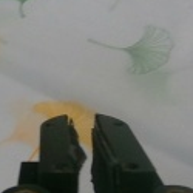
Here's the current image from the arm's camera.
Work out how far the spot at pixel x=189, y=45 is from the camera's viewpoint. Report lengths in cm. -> ~26.0 cm
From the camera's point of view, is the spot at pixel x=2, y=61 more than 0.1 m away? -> yes
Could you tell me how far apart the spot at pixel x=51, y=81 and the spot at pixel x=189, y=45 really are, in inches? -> ~4.1 in
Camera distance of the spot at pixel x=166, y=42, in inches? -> ~10.4 in
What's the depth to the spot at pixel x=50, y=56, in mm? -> ~259 mm
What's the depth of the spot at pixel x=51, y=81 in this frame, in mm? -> ~242 mm
